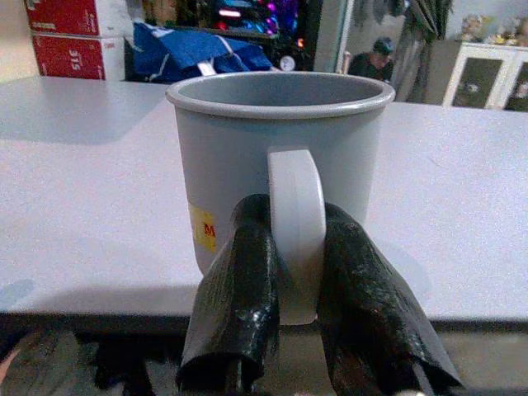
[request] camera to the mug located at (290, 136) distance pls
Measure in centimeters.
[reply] 9.5cm.
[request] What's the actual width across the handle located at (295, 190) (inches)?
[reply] 0.4in.
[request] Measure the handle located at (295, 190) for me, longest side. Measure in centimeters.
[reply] 4.4cm.
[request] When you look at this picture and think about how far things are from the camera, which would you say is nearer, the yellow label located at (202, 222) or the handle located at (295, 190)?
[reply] The handle.
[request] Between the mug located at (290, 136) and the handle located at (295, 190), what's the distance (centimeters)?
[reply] 2.5cm.
